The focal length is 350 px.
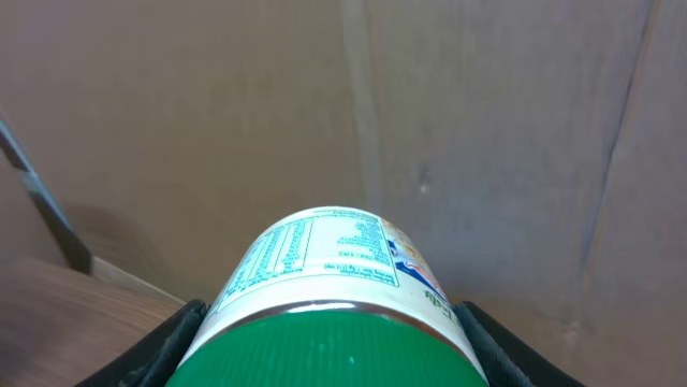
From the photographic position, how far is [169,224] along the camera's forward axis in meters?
0.428

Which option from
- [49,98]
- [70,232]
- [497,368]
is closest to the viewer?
[497,368]

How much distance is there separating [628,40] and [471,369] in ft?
0.557

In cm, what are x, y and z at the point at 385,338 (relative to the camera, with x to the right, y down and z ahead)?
(0.8, 2.6, 6.1)

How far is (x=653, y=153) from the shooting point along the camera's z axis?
170 millimetres

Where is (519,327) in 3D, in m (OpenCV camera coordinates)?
(0.132, 0.100, 0.256)

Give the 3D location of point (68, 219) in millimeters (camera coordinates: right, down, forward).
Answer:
(-487, 50, 617)

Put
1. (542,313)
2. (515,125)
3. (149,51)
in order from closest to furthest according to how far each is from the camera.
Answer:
(515,125) → (542,313) → (149,51)

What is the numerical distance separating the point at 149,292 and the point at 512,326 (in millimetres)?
550

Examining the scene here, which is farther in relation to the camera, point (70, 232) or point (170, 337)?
point (70, 232)

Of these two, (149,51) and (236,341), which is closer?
(236,341)

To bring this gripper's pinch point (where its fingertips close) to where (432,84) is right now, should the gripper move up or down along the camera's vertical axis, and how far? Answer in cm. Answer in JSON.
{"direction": "up", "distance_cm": 9.7}

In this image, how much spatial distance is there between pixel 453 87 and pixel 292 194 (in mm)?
157

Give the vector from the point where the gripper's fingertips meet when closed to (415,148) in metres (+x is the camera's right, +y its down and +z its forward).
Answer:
(0.049, -0.062, 0.130)

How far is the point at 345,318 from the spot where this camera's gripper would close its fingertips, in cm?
3.3

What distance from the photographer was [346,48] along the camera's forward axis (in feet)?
0.703

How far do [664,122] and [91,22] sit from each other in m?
0.429

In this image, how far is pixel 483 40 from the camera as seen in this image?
0.179 meters

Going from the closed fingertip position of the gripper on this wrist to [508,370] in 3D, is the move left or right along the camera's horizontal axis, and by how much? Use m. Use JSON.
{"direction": "right", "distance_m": 0.030}

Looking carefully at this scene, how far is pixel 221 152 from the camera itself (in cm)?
31.4

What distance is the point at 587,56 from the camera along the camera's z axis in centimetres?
16.3

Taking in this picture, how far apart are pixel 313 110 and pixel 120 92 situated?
229 millimetres

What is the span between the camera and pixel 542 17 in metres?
0.163

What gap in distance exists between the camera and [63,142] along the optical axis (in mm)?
470

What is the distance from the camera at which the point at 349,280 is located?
73 mm

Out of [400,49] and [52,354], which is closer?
[400,49]

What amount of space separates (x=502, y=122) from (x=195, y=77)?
0.770ft
